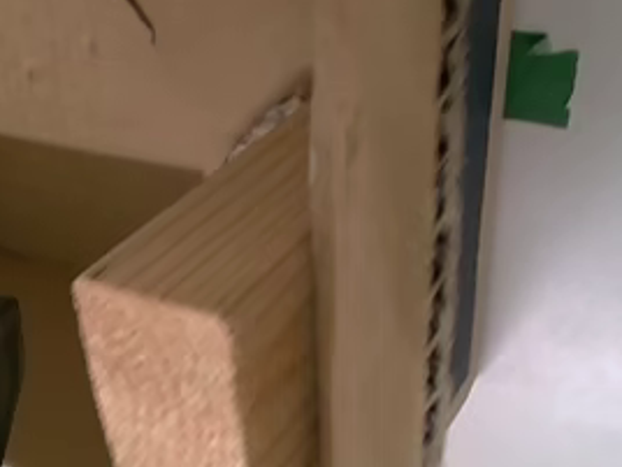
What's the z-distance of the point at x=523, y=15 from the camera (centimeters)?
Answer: Estimated at 25.6 cm.
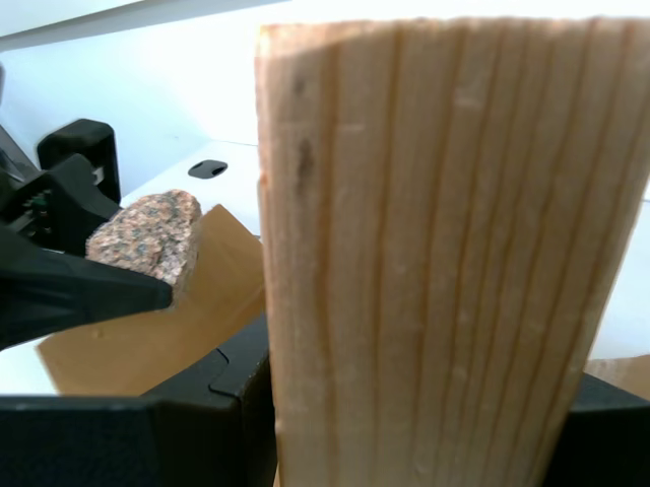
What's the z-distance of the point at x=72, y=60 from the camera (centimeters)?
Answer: Estimated at 95.9 cm.
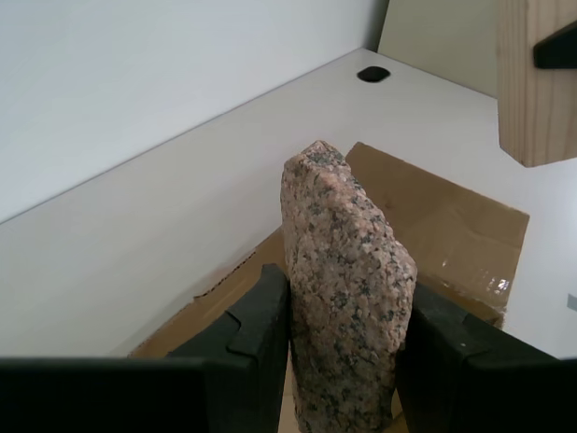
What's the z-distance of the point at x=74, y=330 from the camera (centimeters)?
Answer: Estimated at 37.2 cm.
